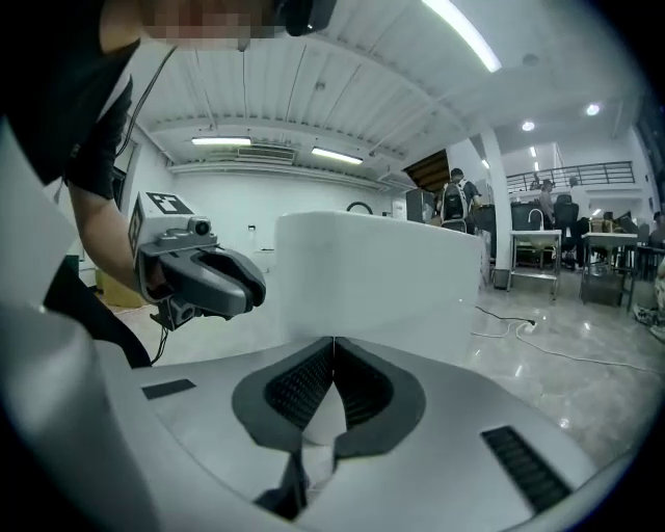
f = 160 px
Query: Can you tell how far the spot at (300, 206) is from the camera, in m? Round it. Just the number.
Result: 4.1
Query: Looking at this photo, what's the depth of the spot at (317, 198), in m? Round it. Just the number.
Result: 4.3
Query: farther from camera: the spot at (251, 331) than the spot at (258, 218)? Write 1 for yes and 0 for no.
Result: 0
